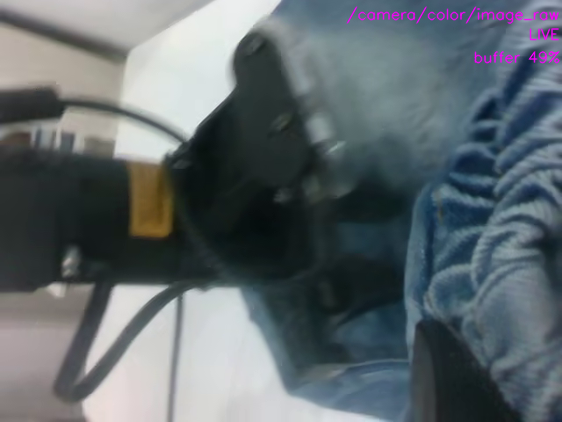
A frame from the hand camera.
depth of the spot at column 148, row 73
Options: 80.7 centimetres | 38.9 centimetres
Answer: 80.7 centimetres
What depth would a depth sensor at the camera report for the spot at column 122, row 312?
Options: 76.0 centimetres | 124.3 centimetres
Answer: 76.0 centimetres
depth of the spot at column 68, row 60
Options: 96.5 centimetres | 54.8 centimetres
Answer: 96.5 centimetres
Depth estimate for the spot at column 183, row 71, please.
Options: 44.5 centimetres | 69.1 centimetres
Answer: 69.1 centimetres
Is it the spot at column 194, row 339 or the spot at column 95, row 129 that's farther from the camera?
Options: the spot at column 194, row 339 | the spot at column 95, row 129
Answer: the spot at column 95, row 129
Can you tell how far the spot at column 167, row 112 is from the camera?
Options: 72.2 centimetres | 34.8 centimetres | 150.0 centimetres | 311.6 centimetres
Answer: 72.2 centimetres
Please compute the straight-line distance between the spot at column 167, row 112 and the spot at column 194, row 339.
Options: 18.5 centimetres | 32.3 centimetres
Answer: 32.3 centimetres
